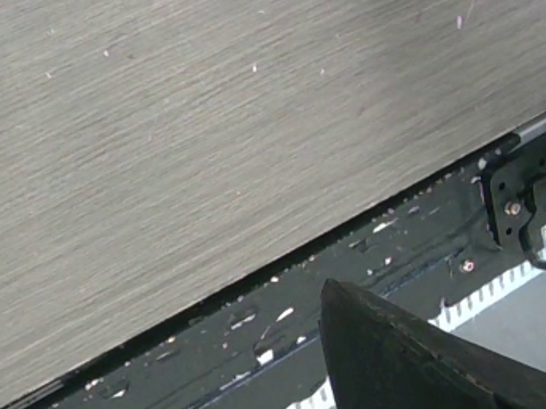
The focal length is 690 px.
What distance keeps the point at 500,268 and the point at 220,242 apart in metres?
0.25

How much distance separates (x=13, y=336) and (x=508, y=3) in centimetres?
40.0

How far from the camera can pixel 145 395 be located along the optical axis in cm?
44.8

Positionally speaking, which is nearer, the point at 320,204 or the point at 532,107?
the point at 320,204

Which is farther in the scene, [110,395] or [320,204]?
[320,204]

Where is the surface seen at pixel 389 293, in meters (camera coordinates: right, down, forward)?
(0.081, 0.065, 0.530)

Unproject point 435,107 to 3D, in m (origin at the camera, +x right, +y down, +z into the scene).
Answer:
(0.108, -0.067, 0.507)

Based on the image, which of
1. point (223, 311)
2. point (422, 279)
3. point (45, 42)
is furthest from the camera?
point (422, 279)

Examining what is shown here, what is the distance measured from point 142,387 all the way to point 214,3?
0.807 feet

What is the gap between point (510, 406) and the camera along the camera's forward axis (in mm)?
85

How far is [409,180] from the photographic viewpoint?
51.5 cm

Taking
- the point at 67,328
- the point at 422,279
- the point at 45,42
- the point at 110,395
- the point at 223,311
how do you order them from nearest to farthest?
the point at 45,42, the point at 67,328, the point at 110,395, the point at 223,311, the point at 422,279

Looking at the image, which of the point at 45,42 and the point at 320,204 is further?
the point at 320,204

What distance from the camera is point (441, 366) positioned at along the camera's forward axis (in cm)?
10.0

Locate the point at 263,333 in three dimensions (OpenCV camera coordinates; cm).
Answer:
(-0.9, 8.9, 48.3)

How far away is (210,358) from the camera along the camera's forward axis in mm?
467

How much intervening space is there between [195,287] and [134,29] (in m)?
0.17

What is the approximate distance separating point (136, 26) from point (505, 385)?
32.3cm

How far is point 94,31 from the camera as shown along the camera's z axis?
36.3 cm

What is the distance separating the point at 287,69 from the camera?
43.5 centimetres

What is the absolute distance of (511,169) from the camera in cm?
55.0

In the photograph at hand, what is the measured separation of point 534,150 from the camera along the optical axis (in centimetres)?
55.6

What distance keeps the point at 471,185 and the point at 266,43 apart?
209 mm
